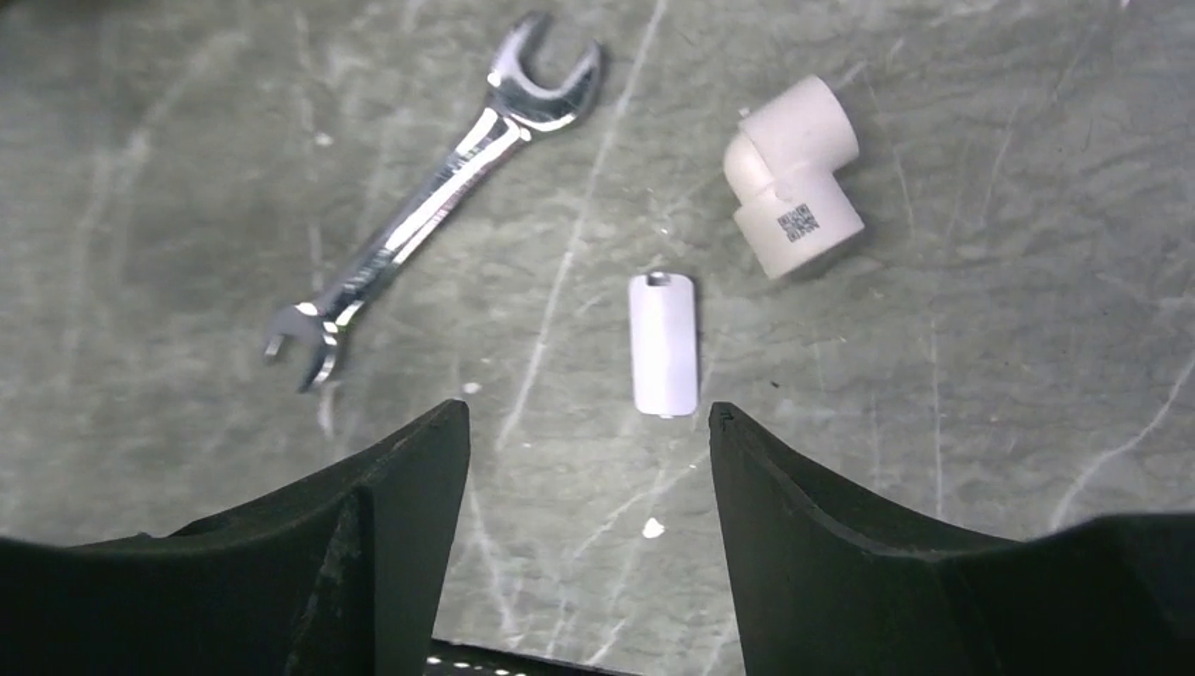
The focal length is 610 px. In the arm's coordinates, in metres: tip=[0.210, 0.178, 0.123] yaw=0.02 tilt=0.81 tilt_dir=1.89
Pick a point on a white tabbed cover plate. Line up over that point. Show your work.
White tabbed cover plate: at (661, 289)
Going straight down, the gripper lands at: (676, 351)
Gap right in the picture ≈ -0.006 m
Gap up in the picture ≈ 0.026 m
Picture right, in the arm's axes = (cos(yaw), sin(yaw)) = (cos(0.02), sin(0.02)) = (1.000, 0.020)
Picture up, in the arm's axes = (-sin(yaw), cos(yaw)) = (-0.020, 1.000)
Move = gap right × picture right + gap up × picture up = -0.006 × (1.000, 0.020) + 0.026 × (-0.020, 1.000) = (-0.007, 0.026) m
Target = tip + move = (0.210, 0.178) + (-0.007, 0.026) = (0.203, 0.204) m
Length of the move = √((-0.007)² + 0.026²) = 0.027 m
Lined up already (within 0.02 m)? 0.027 ≥ 0.02, so no
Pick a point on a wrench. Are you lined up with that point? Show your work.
Wrench: at (529, 111)
Going straight down, the gripper lands at: (676, 351)
Gap right in the picture ≈ -0.063 m
Gap up in the picture ≈ 0.101 m
Picture right, in the arm's axes = (cos(yaw), sin(yaw)) = (cos(0.02), sin(0.02)) = (1.000, 0.020)
Picture up, in the arm's axes = (-sin(yaw), cos(yaw)) = (-0.020, 1.000)
Move = gap right × picture right + gap up × picture up = -0.063 × (1.000, 0.020) + 0.101 × (-0.020, 1.000) = (-0.065, 0.100) m
Target = tip + move = (0.210, 0.178) + (-0.065, 0.100) = (0.145, 0.278) m
Length of the move = √((-0.065)² + 0.100²) = 0.119 m
Lined up (within 0.02 m)? 0.119 ≥ 0.02, so no
